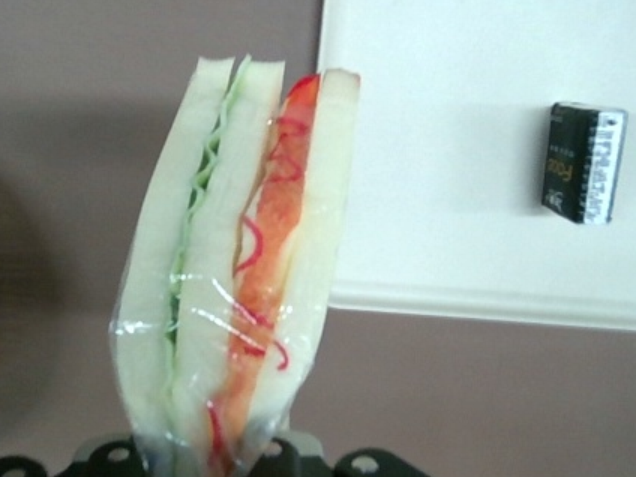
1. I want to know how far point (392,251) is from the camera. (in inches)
About 17 in
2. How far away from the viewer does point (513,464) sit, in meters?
About 0.50 m
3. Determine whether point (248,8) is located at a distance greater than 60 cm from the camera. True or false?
False
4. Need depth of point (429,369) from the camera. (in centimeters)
About 47 cm
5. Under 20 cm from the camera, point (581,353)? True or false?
False
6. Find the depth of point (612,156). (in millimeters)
About 375 mm
